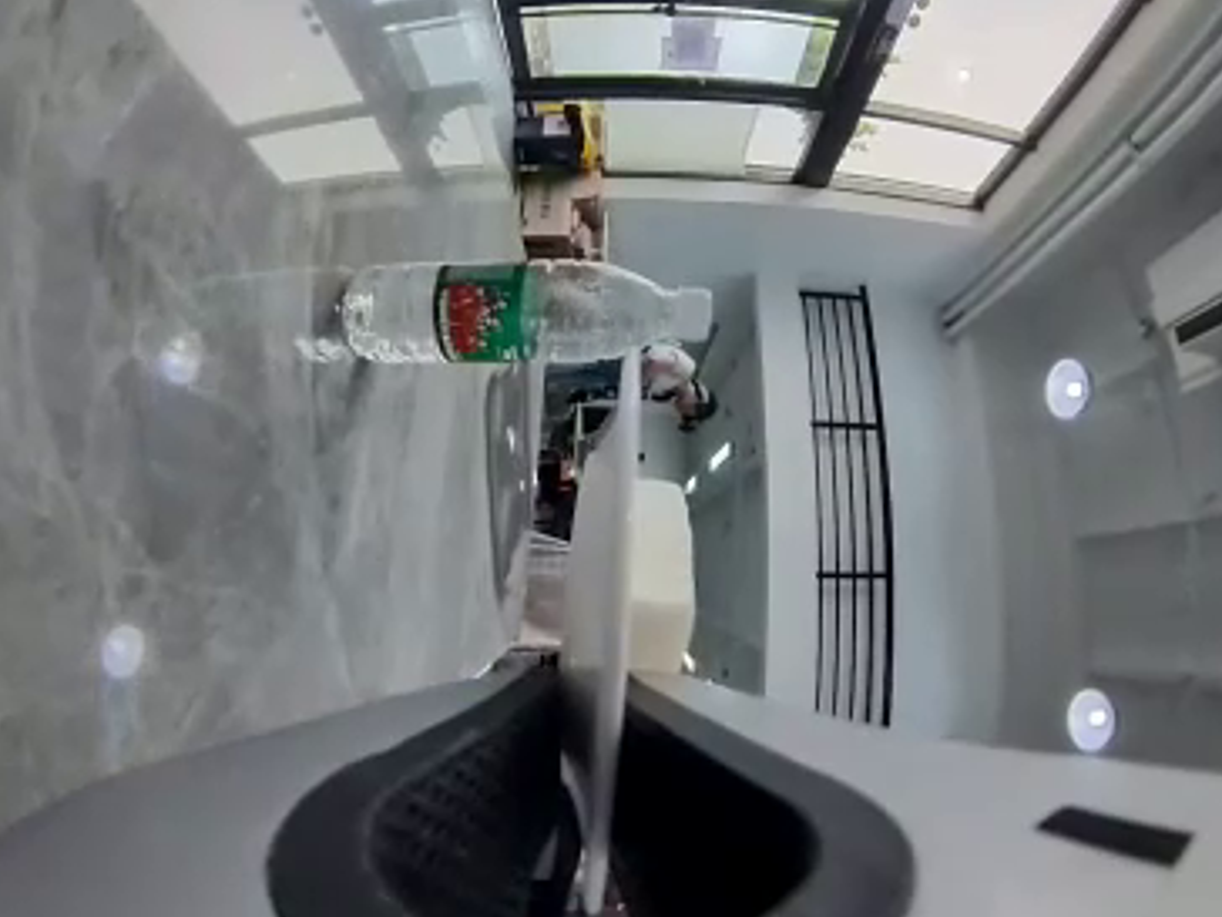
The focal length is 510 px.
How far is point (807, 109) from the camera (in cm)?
341.6
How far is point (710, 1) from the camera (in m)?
2.78
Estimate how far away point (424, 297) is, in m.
0.30
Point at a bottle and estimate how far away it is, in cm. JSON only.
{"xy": [558, 307], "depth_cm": 29.8}
